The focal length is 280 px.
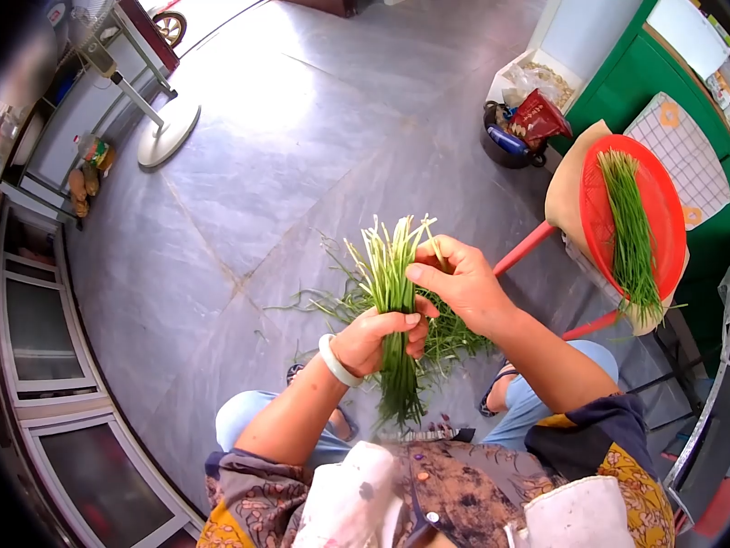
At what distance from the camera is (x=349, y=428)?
67.3 cm

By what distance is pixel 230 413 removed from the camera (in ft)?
1.104

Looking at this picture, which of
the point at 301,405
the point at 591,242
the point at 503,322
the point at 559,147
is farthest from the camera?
the point at 559,147

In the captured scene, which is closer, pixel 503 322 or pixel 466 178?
pixel 503 322

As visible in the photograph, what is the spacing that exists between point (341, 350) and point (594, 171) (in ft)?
1.846

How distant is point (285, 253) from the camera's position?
2.668 ft

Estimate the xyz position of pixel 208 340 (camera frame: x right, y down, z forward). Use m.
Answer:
(-0.506, 0.213, 0.783)

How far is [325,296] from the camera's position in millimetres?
778

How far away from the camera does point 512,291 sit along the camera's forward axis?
2.541 ft

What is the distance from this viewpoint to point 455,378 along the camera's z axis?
27.93 inches

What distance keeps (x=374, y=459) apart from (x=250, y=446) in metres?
0.153

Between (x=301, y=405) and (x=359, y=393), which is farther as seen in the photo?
(x=359, y=393)

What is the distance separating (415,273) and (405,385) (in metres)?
0.155

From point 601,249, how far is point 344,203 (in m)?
0.683

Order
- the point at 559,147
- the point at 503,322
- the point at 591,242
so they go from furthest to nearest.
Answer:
the point at 559,147, the point at 591,242, the point at 503,322

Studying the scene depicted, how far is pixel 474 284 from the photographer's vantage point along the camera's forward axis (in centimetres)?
26.4

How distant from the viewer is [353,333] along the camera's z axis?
305 mm

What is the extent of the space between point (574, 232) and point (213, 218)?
3.438 feet

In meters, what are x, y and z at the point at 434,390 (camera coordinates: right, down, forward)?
(0.188, 0.323, 0.713)

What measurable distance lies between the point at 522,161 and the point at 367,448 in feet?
2.778

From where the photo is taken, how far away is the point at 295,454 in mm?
266

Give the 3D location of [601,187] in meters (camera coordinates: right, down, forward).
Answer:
(0.469, -0.172, 0.389)

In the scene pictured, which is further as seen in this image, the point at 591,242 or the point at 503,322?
the point at 591,242
